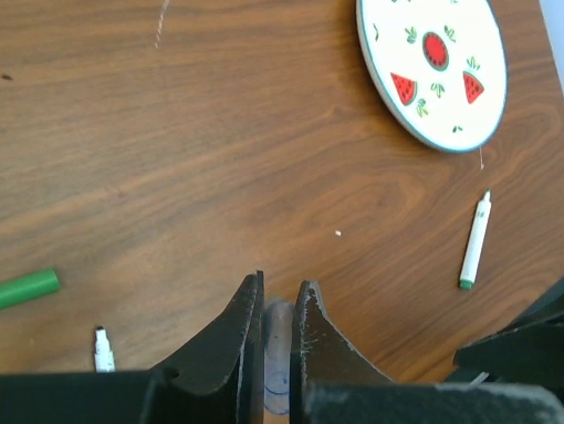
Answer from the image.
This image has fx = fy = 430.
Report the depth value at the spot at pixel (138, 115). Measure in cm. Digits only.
26.6

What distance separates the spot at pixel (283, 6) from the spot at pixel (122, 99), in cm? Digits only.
15.0

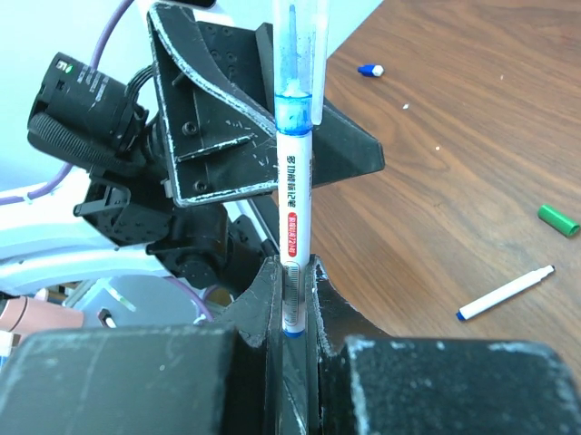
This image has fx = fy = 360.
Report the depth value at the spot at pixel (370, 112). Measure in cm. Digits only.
49.0

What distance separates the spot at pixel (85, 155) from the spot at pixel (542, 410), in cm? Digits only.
28.2

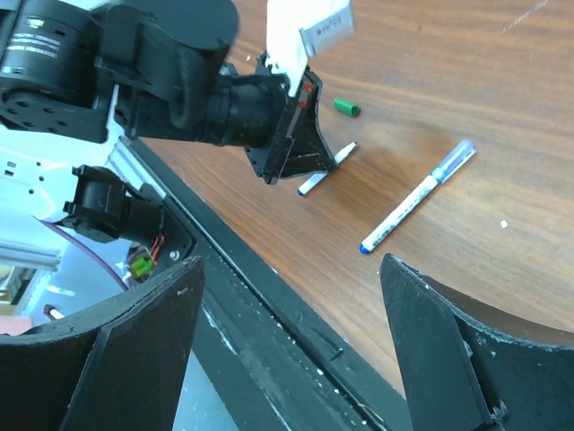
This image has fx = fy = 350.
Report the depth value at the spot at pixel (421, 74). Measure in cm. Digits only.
35.5

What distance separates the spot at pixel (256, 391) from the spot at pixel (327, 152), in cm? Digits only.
25.7

